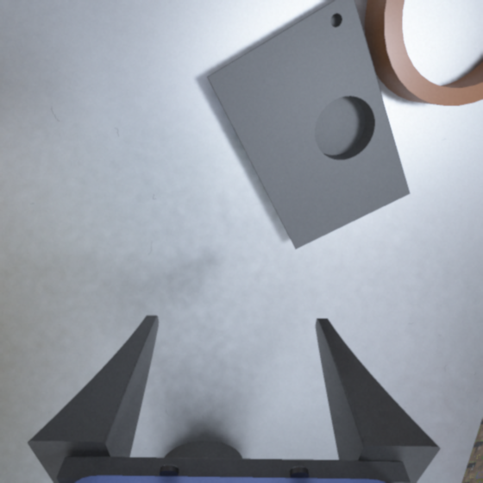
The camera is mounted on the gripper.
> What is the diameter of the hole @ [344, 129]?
Around 3.6 centimetres
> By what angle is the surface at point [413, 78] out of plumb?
Around 90 deg
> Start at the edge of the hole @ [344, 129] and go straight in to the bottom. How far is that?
Around 1.4 centimetres
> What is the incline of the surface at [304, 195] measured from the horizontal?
Around 0 deg
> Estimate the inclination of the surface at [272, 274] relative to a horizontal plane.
Around 0 deg
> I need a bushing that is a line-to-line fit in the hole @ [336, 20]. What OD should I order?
Around 0.6 centimetres
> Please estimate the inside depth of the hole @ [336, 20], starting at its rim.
Around 0.7 centimetres
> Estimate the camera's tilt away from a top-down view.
Around 27 deg
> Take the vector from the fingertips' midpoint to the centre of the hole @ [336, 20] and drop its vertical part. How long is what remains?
Around 13.4 centimetres
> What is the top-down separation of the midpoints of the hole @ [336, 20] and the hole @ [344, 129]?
Around 5.4 centimetres
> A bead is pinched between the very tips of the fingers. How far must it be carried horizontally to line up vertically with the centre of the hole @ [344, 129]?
Around 9.7 centimetres
